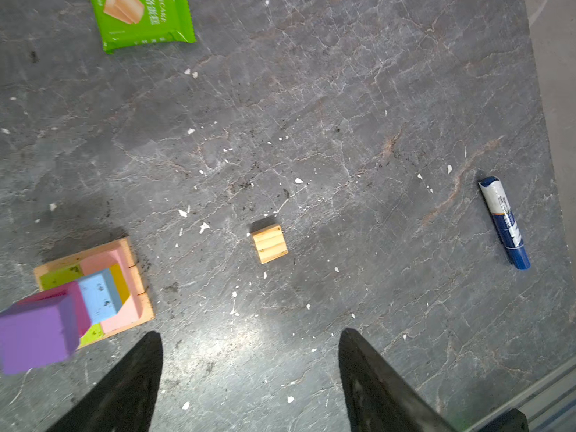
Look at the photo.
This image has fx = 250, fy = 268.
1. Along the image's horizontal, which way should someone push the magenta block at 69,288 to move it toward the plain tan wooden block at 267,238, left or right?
right
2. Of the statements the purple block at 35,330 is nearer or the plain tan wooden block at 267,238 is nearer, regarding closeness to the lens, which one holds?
the purple block is nearer
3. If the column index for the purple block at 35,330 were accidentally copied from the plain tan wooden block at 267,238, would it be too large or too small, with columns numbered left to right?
too large
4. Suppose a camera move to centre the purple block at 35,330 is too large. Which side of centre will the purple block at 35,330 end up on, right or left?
right
